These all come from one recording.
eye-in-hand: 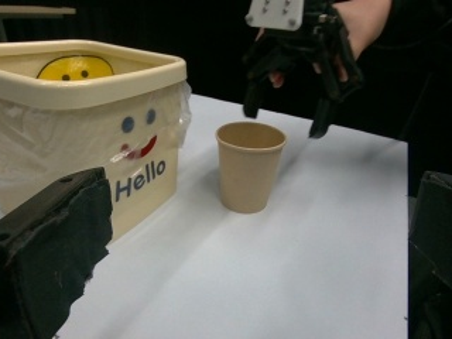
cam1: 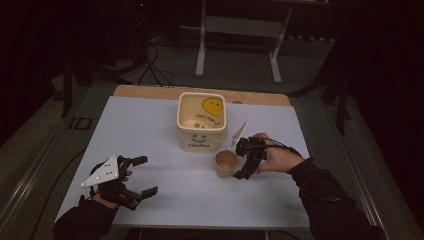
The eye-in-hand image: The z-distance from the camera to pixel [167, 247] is 28.1 cm.
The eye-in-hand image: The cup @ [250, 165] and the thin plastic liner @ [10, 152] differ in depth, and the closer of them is the thin plastic liner.
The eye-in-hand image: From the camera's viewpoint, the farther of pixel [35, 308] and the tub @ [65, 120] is the tub @ [65, 120].
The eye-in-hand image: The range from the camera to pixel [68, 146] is 22.1 cm.
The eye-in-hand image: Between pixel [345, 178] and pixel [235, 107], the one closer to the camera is pixel [345, 178].
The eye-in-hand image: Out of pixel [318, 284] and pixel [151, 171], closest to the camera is pixel [318, 284].
